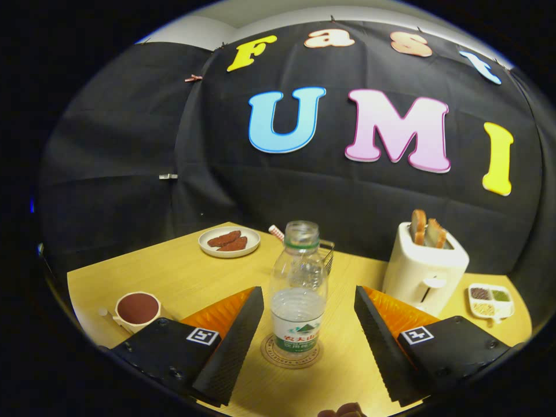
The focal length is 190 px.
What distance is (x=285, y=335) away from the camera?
0.544ft

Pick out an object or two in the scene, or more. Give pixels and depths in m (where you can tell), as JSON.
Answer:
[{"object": "round coaster", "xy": [291, 362]}, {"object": "wooden table", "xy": [197, 278], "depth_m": 0.408}, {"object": "wire rack", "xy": [328, 255]}, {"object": "clear plastic bottle", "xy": [297, 289]}, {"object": "white toaster", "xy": [426, 272], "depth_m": 0.196}, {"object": "cream cup", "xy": [138, 310]}]

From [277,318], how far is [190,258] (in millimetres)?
423

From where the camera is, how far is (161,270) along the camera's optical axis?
0.41 meters

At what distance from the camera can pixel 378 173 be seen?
516 mm

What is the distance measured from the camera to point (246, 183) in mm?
784

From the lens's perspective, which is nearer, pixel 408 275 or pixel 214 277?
pixel 408 275

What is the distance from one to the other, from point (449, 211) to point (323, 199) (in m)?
0.43

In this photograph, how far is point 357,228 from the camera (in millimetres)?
578

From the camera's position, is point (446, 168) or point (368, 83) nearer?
point (446, 168)

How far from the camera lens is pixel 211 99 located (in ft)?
2.81

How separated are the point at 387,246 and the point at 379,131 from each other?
0.43m

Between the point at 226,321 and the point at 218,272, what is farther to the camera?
the point at 218,272

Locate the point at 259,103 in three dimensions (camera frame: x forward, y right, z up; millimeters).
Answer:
(695, -100, 508)

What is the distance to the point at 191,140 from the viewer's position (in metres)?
0.94

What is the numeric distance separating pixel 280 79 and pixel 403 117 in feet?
1.76

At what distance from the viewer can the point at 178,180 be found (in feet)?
3.25

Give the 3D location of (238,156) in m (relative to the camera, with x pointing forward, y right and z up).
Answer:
(0.790, -0.179, 0.256)
